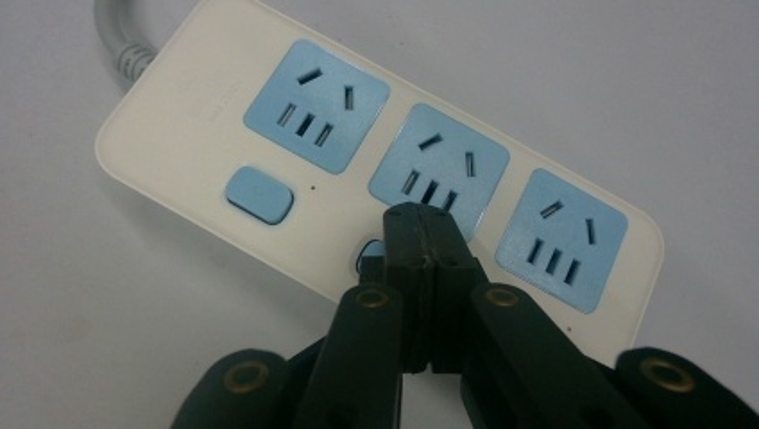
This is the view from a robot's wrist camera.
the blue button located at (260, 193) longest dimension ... 0.019 m
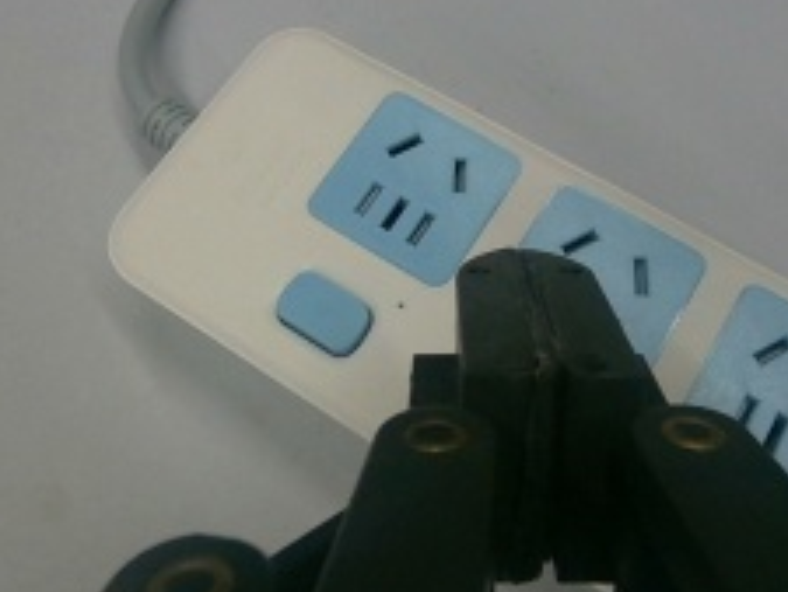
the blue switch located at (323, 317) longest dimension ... 0.018 m
